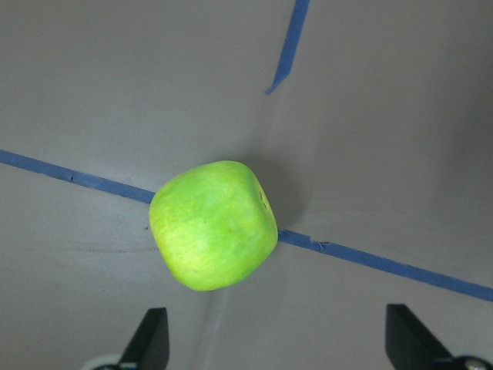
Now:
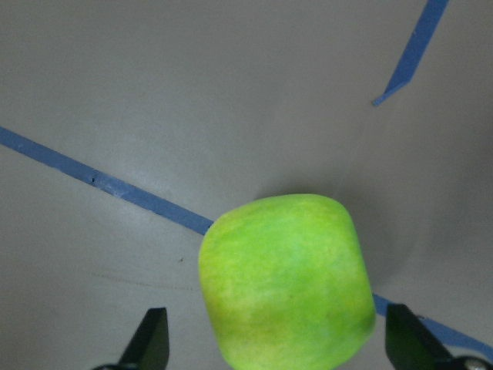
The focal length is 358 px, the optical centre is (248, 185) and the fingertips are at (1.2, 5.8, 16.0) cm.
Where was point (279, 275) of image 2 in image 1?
[196, 210]
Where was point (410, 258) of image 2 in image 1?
[311, 201]
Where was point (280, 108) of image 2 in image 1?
[201, 104]
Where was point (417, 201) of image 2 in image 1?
[309, 158]
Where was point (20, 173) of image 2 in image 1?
[15, 181]
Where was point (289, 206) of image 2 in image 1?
[203, 168]
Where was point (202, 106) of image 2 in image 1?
[145, 111]
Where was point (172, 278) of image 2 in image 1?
[142, 243]
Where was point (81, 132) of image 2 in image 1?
[58, 143]
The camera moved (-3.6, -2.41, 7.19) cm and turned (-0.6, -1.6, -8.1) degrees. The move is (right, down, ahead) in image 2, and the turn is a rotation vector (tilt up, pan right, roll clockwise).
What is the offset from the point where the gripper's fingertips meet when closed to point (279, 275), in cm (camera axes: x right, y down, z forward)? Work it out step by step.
Match in image 1: (196, 210)
Lens distortion: small
Without the rotation = (196, 210) rotated by (0.6, 1.6, 8.1) degrees = (203, 199)
Disparity in x = 203 − 279 = -76 px
Pixels from centre = 203 − 248 = -45 px
Depth = (focal length × move right − pixels from centre × move ahead) / disparity = (358 × (-3.6) − (-45) × 7.19) / (-76) = (-1288.8 − (-323.55)) / (-76) = -965.25 / (-76) = 12.7 cm
Right of the camera = (x − centre x) × depth / focal length = (279 − 248) × 12.7 / 358 = 1.1 cm
Down from the camera = (y − centre y) × depth / focal length = (275 − 185) × 12.7 / 358 = 3.2 cm
Offset = (right, down, depth) − fingertips = (1.1, 3.2, 12.7) − (1.2, 5.8, 16.0) = (-0.1, -2.6, -3.3) cm
Between the fingers? no
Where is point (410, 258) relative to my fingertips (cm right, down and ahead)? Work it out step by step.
Match in image 1: (311, 201)
Lens distortion: small
Without the rotation = (311, 201) rotated by (0.6, 1.6, 8.1) degrees = (319, 207)
Disparity in x = 319 − 410 = -91 px
Pixels from centre = 319 − 248 = 71 px
Depth = (focal length × move right − pixels from centre × move ahead) / disparity = (358 × (-3.6) − 71 × 7.19) / (-91) = (-1288.8 − 510.49) / (-91) = -1799.29 / (-91) = 19.8 cm
Right of the camera = (x − centre x) × depth / focal length = (410 − 248) × 19.8 / 358 = 9.0 cm
Down from the camera = (y − centre y) × depth / focal length = (258 − 185) × 19.8 / 358 = 4.0 cm
Offset = (right, down, depth) − fingertips = (9.0, 4.0, 19.8) − (1.2, 5.8, 16.0) = (7.8, -1.8, 3.8) cm
Between the fingers? no
